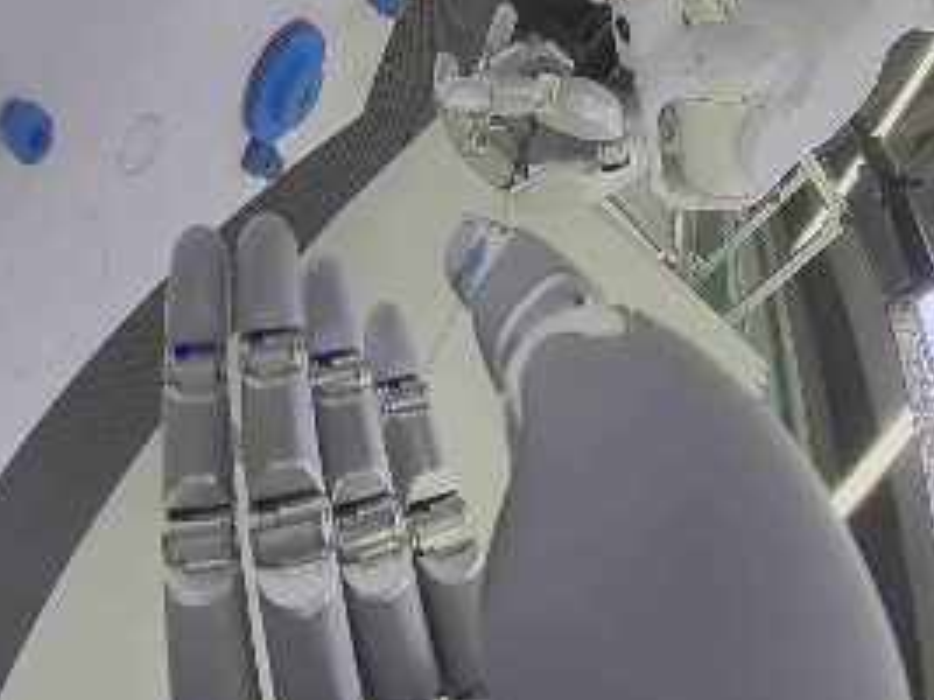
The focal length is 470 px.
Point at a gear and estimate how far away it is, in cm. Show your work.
Location: (288, 71)
Edge pixels: (257, 141), (313, 29)
Size in pixels = sqrt((313 - 257)^2 + (141 - 29)^2) = 125 px
Physical size ≈ 6.1 cm
Distance from the camera = focal length * physical size / size in pixels = 470 * 6.1 / 125 = 22.9 cm
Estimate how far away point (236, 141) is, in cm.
22.8
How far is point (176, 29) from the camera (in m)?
0.135
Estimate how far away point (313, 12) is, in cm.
22.1
